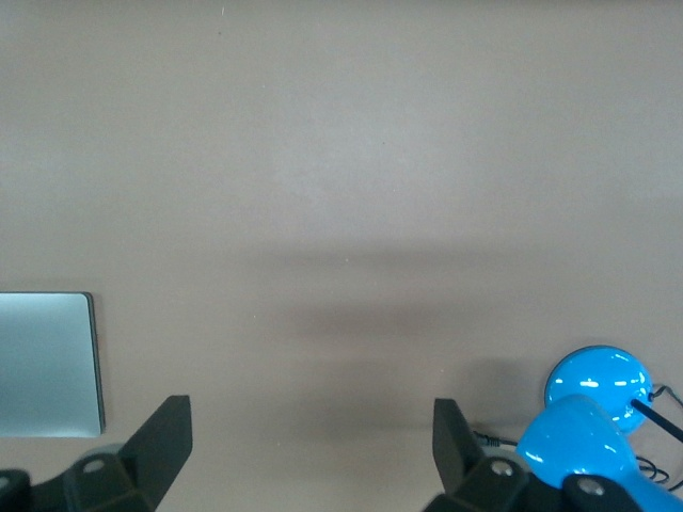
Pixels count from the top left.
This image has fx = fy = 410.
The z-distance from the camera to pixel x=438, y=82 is 52.1 cm.
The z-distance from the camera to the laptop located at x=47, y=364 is 57.6 cm.
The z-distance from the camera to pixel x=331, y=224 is 54.9 cm.
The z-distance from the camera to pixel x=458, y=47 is 51.4 cm.
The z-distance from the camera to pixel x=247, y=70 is 52.5 cm.
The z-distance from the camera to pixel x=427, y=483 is 59.7 cm.
